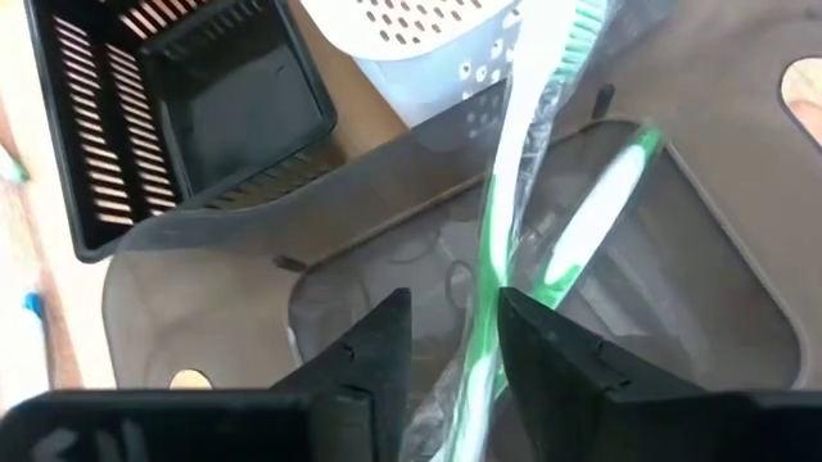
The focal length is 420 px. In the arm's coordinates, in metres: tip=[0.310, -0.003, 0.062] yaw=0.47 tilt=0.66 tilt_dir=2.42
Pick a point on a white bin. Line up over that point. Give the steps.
White bin: at (429, 46)
Going straight down, the gripper lands at: (480, 313)
Error right in the image ≈ 0.000 m
Error up in the image ≈ 0.059 m
Image right, in the arm's axes = (cos(yaw), sin(yaw)) = (cos(0.47), sin(0.47)) = (0.892, 0.453)
Image up, in the arm's axes = (-sin(yaw), cos(yaw)) = (-0.453, 0.892)
Move = error right × image right + error up × image up = 0.000 × (0.892, 0.453) + 0.059 × (-0.453, 0.892) = (-0.027, 0.053) m
New position = tip + move = (0.310, -0.003) + (-0.027, 0.053) = (0.283, 0.050) m
Distance to move = √((-0.027)² + 0.053²) = 0.059 m
Lined up to begin with (within 0.02 m)? 0.059 ≥ 0.02, so no
